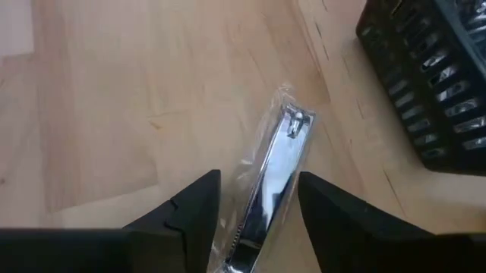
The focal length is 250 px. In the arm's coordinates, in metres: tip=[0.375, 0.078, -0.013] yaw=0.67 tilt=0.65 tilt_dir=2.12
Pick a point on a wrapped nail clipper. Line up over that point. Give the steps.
Wrapped nail clipper: at (274, 182)
Going straight down, the gripper lands at: (264, 179)
Offset right in the picture ≈ 0.004 m
Offset up in the picture ≈ -0.001 m
Picture right, in the arm's axes = (cos(yaw), sin(yaw)) = (cos(0.67), sin(0.67)) = (0.784, 0.621)
Picture up, in the arm's axes = (-sin(yaw), cos(yaw)) = (-0.621, 0.784)
Move = offset right · picture right + offset up · picture up = 0.004 · (0.784, 0.621) + (-0.001) · (-0.621, 0.784) = (0.004, 0.002) m
Target = tip + move = (0.375, 0.078) + (0.004, 0.002) = (0.379, 0.080) m
Length of the move = √(0.004² + 0.002²) = 0.004 m
Lined up before moving (within 0.02 m)? 0.004 < 0.02, so yes
